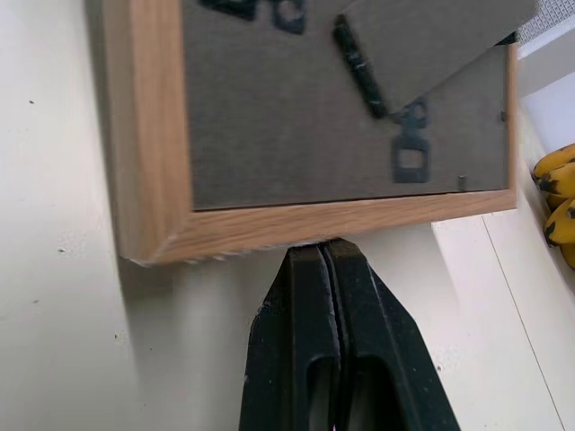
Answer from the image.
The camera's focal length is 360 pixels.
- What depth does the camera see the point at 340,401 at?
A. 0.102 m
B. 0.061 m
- B
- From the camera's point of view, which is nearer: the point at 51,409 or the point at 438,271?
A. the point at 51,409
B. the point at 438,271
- A
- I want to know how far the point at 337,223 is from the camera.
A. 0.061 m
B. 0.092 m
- B
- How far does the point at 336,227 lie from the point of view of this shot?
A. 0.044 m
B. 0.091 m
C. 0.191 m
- B
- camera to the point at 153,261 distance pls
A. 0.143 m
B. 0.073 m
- B
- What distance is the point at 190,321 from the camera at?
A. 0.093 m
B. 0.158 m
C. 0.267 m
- A
